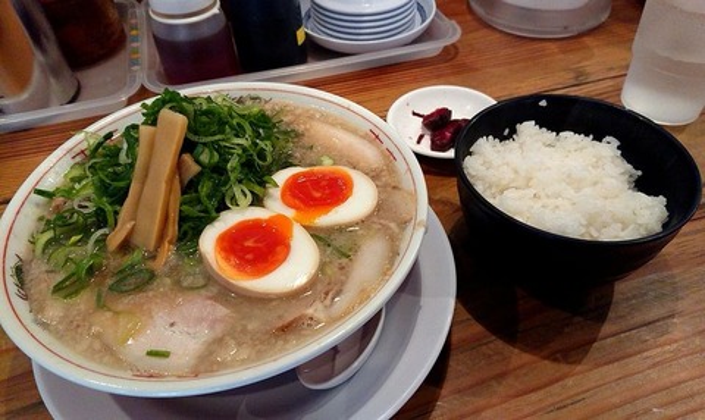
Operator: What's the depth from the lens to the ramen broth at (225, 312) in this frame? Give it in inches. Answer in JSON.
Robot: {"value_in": 13.6}
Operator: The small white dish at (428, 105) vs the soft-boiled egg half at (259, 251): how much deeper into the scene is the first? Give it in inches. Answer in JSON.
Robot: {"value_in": 7.4}
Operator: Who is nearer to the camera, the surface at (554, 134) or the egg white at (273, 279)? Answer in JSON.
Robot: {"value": "egg white at (273, 279)"}
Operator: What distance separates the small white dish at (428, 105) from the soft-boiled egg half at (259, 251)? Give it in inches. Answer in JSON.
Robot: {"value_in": 9.1}
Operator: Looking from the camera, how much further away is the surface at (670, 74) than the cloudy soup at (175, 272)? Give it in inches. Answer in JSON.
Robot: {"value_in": 5.7}
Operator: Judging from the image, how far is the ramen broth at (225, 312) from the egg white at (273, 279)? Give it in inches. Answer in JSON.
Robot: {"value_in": 1.0}
